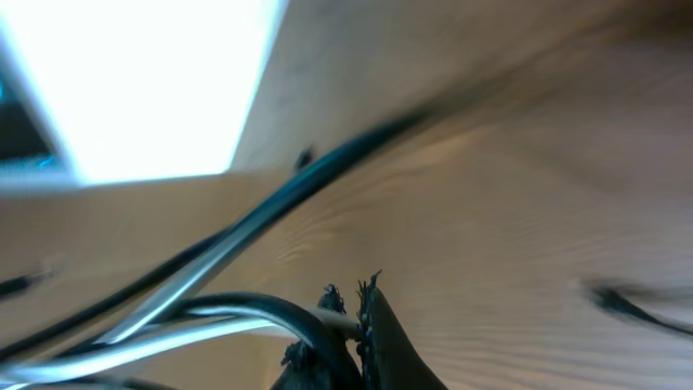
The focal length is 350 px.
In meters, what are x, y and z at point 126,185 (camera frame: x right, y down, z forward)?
(-0.567, -0.019, 0.911)

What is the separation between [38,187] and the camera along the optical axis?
82.9 centimetres

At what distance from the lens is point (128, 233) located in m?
0.872

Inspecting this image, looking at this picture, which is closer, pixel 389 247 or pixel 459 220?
pixel 459 220

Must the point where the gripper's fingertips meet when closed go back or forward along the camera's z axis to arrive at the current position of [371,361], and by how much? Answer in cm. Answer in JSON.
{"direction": "back", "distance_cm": 3.2}

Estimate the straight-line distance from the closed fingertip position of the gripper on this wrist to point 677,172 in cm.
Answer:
16.8

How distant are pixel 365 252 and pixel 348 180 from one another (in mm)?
85

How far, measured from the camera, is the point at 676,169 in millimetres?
156

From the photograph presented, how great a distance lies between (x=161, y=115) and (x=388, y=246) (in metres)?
0.577

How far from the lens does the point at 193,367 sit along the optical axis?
83.2 centimetres

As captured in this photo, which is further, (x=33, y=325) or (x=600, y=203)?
(x=33, y=325)

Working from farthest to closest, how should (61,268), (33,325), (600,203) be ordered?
(61,268) > (33,325) > (600,203)

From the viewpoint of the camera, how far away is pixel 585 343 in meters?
0.199

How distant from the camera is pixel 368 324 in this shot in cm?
7.6

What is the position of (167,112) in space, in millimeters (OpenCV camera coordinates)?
(-352, -162, 700)

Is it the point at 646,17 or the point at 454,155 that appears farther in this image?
the point at 454,155

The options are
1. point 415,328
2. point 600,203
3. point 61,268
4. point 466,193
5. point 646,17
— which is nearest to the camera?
point 646,17

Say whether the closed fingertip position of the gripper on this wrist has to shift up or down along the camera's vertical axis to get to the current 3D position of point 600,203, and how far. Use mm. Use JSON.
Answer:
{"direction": "up", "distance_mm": 30}

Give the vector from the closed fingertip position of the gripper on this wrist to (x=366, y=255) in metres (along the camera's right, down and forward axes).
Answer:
(0.026, 0.034, 0.298)

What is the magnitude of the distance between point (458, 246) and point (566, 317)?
0.283 feet

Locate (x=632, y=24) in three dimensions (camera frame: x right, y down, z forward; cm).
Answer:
(13.6, -7.9, 16.3)

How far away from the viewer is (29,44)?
48.2cm

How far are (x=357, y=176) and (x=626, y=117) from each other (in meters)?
0.252

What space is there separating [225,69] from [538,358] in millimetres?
621

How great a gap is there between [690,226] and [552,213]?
0.060 m

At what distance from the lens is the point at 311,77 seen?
46.1cm

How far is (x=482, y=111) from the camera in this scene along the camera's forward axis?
24.0cm
